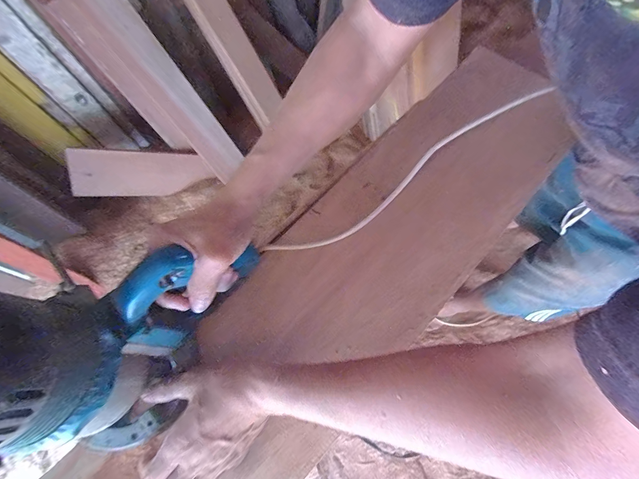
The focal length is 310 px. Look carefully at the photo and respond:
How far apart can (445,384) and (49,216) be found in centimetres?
106.8

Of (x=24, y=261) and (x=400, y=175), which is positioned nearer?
(x=400, y=175)

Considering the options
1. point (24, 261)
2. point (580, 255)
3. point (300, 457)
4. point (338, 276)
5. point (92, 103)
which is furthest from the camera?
point (92, 103)

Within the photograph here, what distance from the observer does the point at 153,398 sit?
32.6cm

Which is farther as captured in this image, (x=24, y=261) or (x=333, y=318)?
(x=24, y=261)

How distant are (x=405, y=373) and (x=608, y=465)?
0.377ft

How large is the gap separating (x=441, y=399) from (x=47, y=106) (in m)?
1.154

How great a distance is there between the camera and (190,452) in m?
0.284

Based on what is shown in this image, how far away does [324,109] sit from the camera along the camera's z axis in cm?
32.6

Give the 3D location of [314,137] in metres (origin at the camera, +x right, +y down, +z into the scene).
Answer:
(-0.005, -0.109, 0.333)

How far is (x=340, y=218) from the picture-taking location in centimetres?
42.5

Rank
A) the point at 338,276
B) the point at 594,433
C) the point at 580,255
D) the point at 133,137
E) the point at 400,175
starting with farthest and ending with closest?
the point at 133,137
the point at 580,255
the point at 400,175
the point at 338,276
the point at 594,433

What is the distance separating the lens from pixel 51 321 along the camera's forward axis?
230 mm

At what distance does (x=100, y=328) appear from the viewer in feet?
0.836

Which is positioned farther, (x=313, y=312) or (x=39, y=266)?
(x=39, y=266)

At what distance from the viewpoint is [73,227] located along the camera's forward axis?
0.905 meters

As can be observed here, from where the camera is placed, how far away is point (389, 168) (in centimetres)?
45.0

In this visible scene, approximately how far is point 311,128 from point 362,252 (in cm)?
16.8

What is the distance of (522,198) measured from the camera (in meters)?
0.416

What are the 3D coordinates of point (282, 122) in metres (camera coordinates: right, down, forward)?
(-0.038, -0.120, 0.320)

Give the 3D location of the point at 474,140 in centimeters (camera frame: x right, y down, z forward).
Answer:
(22.5, -14.3, 45.1)

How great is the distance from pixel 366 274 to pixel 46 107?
1.017 meters

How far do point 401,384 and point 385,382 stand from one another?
0.53 inches
